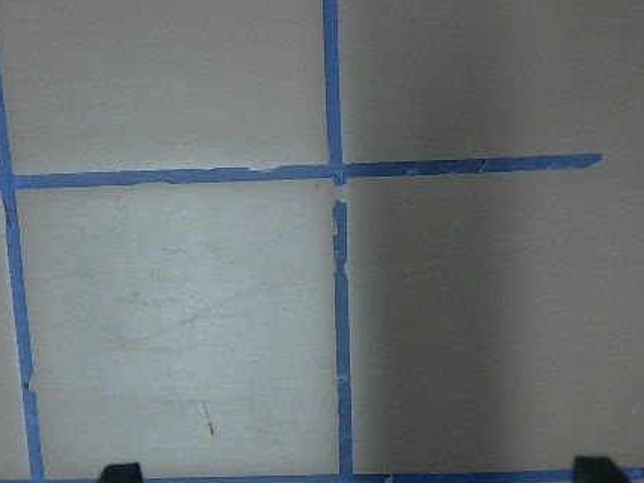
| the spot at pixel (86, 432) camera depth (millimeters) | 538 |
| estimated depth of the spot at pixel (569, 302) (millimeters) | 519 |
| the spot at pixel (278, 423) z distance from camera (millimeters) | 537 |
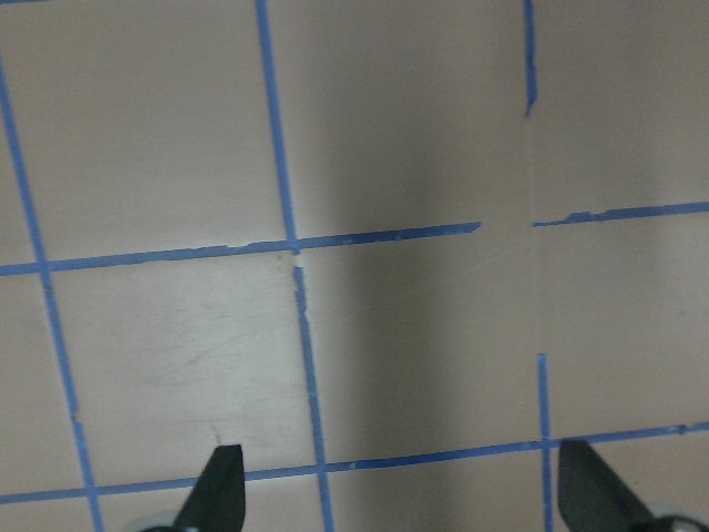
| the spot at pixel (463, 377) camera depth (millimeters) | 533 |
| estimated depth of the spot at pixel (548, 460) (millimeters) | 555 |
| the spot at pixel (569, 165) z distance from camera (millimeters) | 502 |
